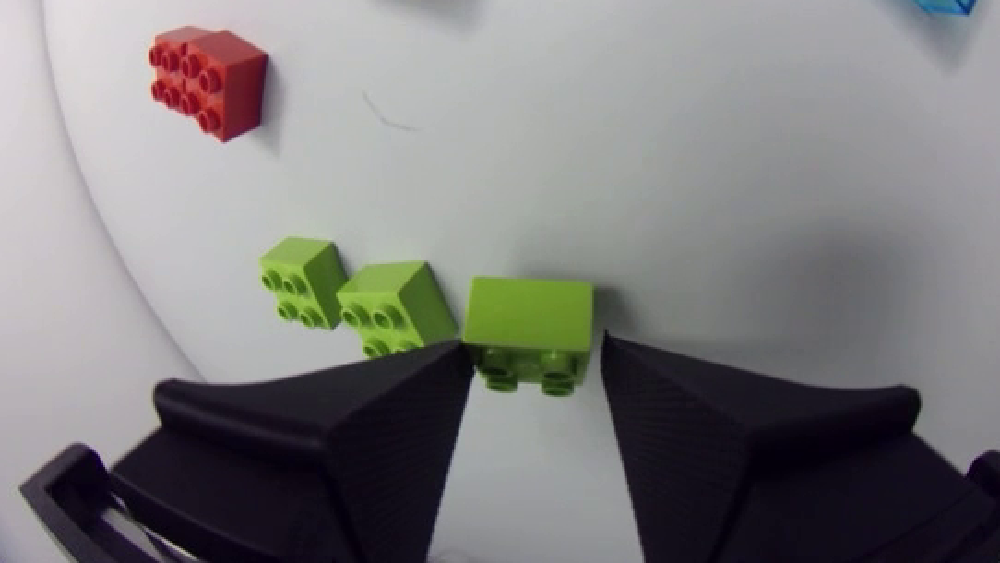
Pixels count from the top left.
the green brick at pixel x=530, y=314, width

Best guess: 1.2 in.

How far off is the lime brick at pixel x=301, y=264 from the green brick at pixel x=530, y=314?

3.6 in or so.

Now determine: the lime brick at pixel x=301, y=264 or the green brick at pixel x=530, y=314, which is farther from the camera?

The more distant is the lime brick.

